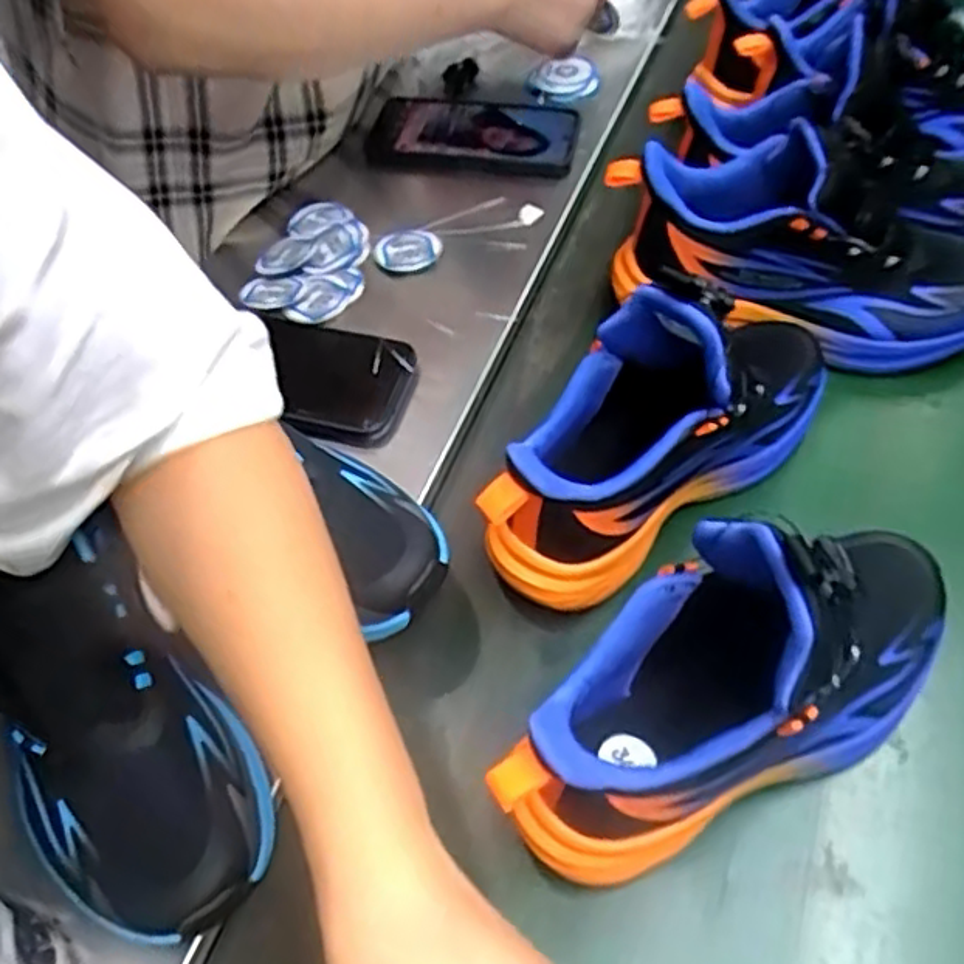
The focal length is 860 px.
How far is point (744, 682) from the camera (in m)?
0.343
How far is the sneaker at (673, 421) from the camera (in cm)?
45.7
